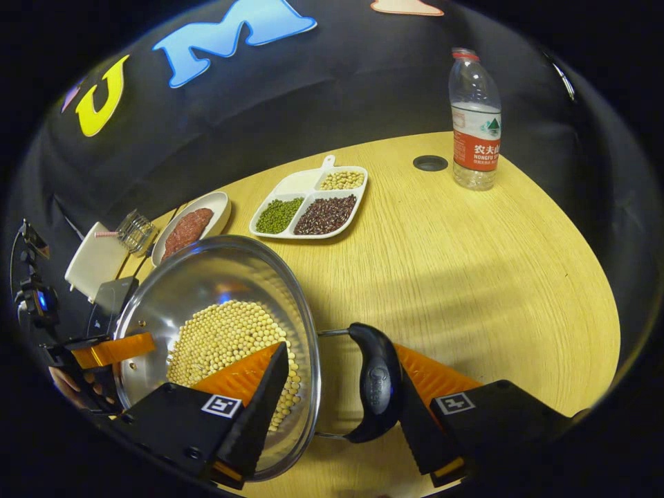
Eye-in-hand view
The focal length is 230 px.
Query: Work out which of pixel (x=514, y=225) and the pot at (x=214, y=297) is closer to the camera.
Result: Pixel (x=514, y=225)
Query: Guess how far pixel (x=454, y=282) is from the lens. (in mm)
Result: 170 mm
Query: Could you estimate how far pixel (x=472, y=302) is from the camera (mm)?
Result: 152 mm
